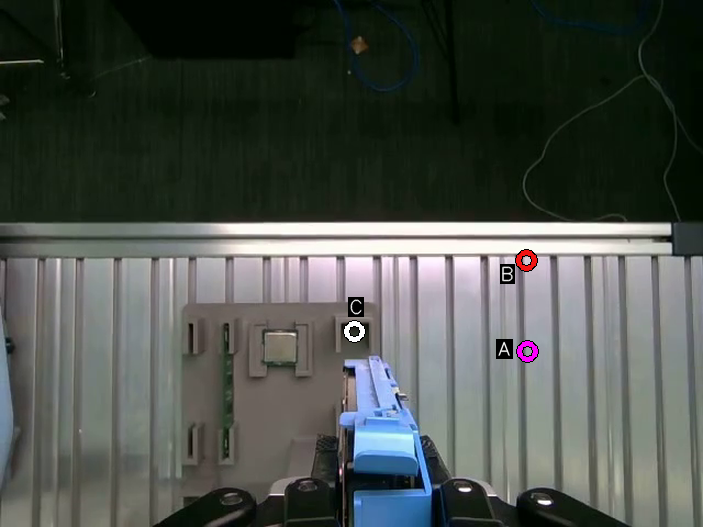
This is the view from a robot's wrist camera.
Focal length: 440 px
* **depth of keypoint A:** 19 inches
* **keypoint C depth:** 18 inches
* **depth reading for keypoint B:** 19 inches
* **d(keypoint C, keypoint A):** 8 inches
